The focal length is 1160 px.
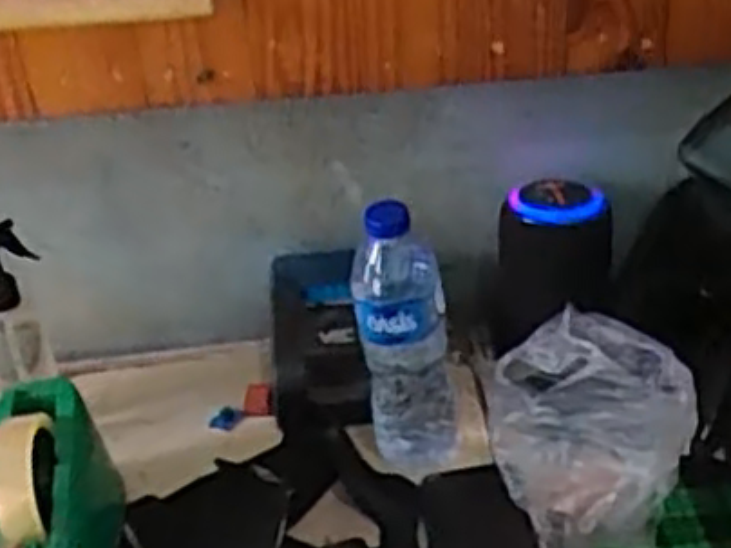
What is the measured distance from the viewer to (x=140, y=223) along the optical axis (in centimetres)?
107.2

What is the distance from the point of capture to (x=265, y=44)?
0.93 m

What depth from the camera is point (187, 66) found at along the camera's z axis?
0.93 metres

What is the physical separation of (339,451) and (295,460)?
0.04 metres

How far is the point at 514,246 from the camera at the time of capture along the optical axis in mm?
1083

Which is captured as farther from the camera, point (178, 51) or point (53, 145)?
point (53, 145)

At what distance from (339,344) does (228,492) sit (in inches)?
6.10

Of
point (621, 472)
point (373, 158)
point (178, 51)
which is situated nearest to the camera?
point (621, 472)

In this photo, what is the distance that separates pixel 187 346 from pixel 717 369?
1.580 ft

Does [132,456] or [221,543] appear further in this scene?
[132,456]

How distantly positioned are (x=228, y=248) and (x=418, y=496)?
0.30m

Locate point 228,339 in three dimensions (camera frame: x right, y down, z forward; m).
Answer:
(-0.125, 0.060, 1.099)

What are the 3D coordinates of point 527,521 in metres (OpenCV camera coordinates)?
(0.118, 0.182, 0.843)

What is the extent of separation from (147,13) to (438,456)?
40.4 cm

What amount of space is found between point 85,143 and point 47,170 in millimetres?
41

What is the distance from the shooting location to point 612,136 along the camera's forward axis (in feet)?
3.34

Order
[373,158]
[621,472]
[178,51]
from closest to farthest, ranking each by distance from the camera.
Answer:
[621,472] → [178,51] → [373,158]

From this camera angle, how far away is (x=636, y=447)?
2.719 ft

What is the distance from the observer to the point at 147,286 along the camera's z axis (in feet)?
3.57

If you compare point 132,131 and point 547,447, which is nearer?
point 547,447

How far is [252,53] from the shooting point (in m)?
0.93

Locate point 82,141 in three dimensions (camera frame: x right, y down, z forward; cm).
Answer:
(-24.5, -11.5, 105.2)

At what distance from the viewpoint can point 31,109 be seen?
950 mm
